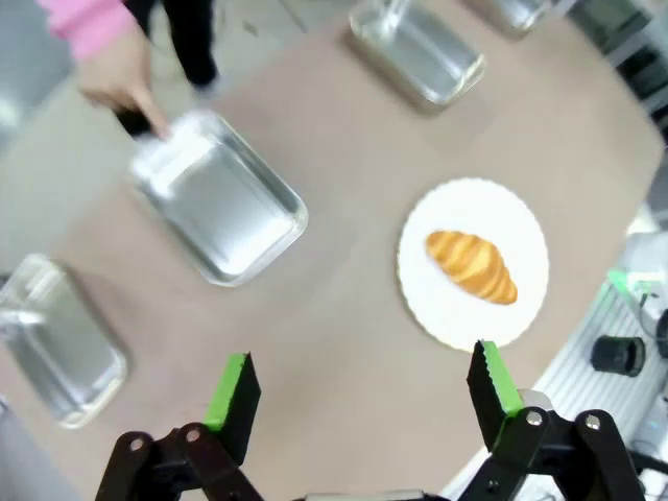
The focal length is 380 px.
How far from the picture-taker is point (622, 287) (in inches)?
26.48

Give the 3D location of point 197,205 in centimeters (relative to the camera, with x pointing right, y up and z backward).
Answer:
(-16.4, 6.1, -43.3)

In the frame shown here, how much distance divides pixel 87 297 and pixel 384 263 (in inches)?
14.59

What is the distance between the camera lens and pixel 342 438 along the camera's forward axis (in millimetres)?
425

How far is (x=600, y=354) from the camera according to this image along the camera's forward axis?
24.60 inches

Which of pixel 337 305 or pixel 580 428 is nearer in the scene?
pixel 580 428

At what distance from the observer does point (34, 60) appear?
1297mm

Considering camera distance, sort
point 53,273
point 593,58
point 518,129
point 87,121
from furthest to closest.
point 87,121
point 593,58
point 518,129
point 53,273

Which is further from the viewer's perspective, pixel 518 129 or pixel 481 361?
pixel 518 129

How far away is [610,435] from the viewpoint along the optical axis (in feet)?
0.246

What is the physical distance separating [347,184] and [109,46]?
1.091 ft

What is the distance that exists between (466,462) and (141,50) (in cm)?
65.9

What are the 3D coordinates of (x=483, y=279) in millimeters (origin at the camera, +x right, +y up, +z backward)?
(179, -28, -429)

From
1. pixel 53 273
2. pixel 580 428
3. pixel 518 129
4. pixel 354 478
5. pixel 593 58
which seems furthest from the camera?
pixel 593 58

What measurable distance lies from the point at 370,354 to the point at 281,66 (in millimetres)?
399

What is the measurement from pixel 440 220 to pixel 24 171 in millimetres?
1724

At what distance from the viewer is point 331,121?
47.5cm

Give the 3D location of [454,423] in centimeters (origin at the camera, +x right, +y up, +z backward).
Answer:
(15.8, -21.9, -44.7)

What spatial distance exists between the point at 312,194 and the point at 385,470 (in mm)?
361

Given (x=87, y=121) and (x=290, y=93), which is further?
(x=87, y=121)

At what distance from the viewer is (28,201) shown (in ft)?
4.058

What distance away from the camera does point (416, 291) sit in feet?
1.465

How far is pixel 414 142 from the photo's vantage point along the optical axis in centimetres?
48.7
